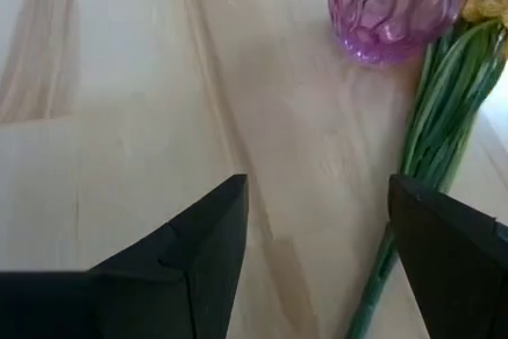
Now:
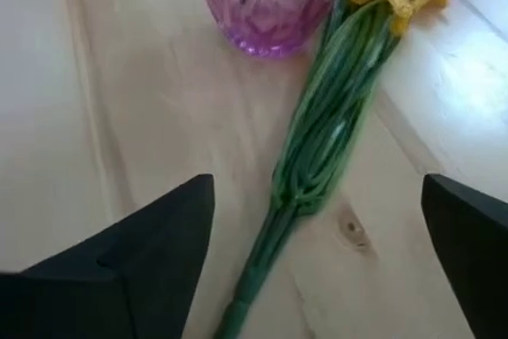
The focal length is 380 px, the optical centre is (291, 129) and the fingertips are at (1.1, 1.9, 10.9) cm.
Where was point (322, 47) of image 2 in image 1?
[433, 64]
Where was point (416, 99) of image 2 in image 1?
out of view
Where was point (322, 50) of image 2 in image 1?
[434, 68]
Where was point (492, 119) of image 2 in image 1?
out of view
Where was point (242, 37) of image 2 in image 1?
[354, 43]
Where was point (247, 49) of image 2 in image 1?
[359, 55]
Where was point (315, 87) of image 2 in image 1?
[430, 106]
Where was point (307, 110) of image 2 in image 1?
[423, 128]
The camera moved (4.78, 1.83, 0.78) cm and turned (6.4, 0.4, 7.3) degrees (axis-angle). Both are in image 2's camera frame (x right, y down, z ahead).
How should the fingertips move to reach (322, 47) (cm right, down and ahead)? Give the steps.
Match in image 1: (433, 64)
Lens distortion: small
Without the rotation = (433, 64) rotated by (-6.4, -0.4, -7.3) degrees = (421, 90)
Parallax in x = 421 - 322 = 99 px
Pixels from centre = 421 - 291 = 130 px
Depth = (focal length * move right - pixels from centre * move ahead) / parallax = (380 * 4.78 - 130 * 0.78) / 99 = (1816.4 - 101.4) / 99 = 1715 / 99 = 17.3 cm
Right of the camera = (x - centre x) * depth / focal length = (322 - 291) * 17.3 / 380 = 1.4 cm
Down from the camera = (y - centre y) * depth / focal length = (47 - 129) * 17.3 / 380 = -3.7 cm
From the fingertips = (right, down, depth) - fingertips = (1.4, -3.7, 17.3) - (1.1, 1.9, 10.9) = (0.3, -5.6, 6.4) cm
Between the fingers? no
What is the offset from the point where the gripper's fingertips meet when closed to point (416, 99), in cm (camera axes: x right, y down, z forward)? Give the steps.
Match in image 1: out of view, so can't triangulate
Depth by eye ≈ 17.8 cm
Right of the camera = (x - centre x) * depth / focal length = (416 - 291) * 17.8 / 380 = 5.9 cm
Down from the camera = (y - centre y) * depth / focal length = (99 - 129) * 17.8 / 380 = -1.4 cm
From the fingertips = (right, down, depth) - fingertips = (5.9, -1.4, 17.8) - (1.1, 1.9, 10.9) = (4.8, -3.3, 6.9) cm
Between the fingers? no
